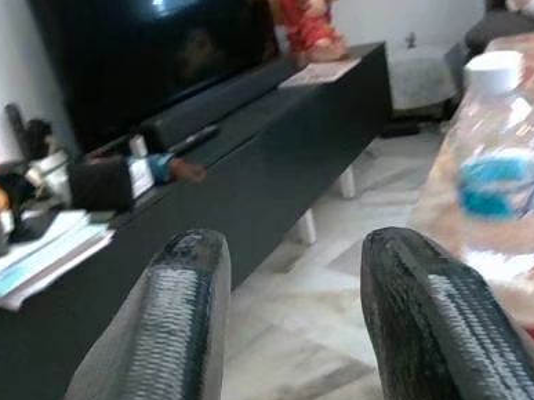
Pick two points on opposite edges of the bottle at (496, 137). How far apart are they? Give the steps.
Real size: about 13.7 cm
Endpoints: (492, 53), (503, 280)
Apparent size = sqrt((503 - 492)^2 + (280 - 53)^2) = 227 px
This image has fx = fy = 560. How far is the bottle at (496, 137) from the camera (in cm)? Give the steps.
Distance = focal length * real size / apparent size = 560 * 13.7 / 227 = 33.8 cm
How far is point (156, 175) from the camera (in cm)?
113.8
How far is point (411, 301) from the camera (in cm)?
7.1
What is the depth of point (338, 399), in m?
1.241
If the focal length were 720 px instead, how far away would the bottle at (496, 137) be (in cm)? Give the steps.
Distance = focal length * real size / apparent size = 720 * 13.7 / 227 = 43.5 cm
